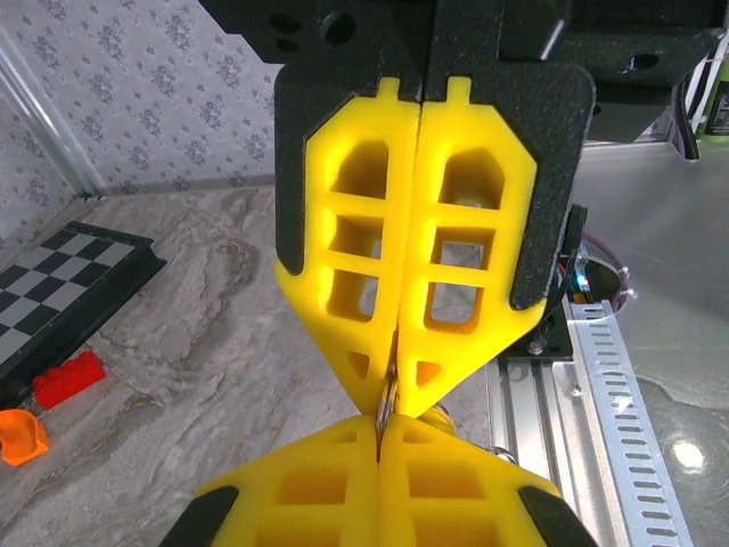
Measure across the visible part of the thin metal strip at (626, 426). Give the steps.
True size ≈ 4.1 cm
Edge pixels: (603, 434), (649, 419)
Size in the image = √((649 - 603)² + (434 - 419)²) = 48 px
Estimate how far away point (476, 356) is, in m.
0.084
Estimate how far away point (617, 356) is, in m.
0.416
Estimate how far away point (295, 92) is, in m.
0.078
